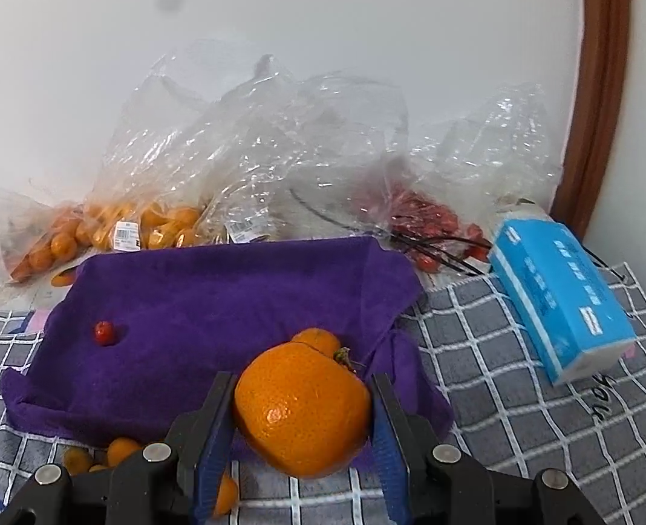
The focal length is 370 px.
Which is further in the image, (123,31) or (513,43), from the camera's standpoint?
(513,43)

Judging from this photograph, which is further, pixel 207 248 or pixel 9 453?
pixel 207 248

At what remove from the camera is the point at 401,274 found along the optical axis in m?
0.335

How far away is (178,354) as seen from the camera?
308 mm

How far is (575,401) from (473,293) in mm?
144

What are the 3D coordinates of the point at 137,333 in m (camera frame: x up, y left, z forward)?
(-0.068, 0.181, 0.327)

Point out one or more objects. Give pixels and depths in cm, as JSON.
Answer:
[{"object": "cloth", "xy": [597, 421], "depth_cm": 22.4}]

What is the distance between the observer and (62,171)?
0.455 metres

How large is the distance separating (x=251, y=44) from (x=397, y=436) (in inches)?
17.49

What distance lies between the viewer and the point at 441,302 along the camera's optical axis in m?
0.345

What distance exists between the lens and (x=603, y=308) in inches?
9.81

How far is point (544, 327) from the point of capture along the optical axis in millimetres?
273

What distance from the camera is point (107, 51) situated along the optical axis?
14.28 inches

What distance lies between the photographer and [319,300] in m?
0.354

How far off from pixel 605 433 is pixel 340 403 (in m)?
0.276

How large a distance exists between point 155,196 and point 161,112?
108 mm

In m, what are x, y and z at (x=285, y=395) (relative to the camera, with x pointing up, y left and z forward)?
(-0.035, 0.010, 0.094)

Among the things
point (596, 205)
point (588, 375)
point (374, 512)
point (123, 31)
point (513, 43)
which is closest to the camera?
point (374, 512)
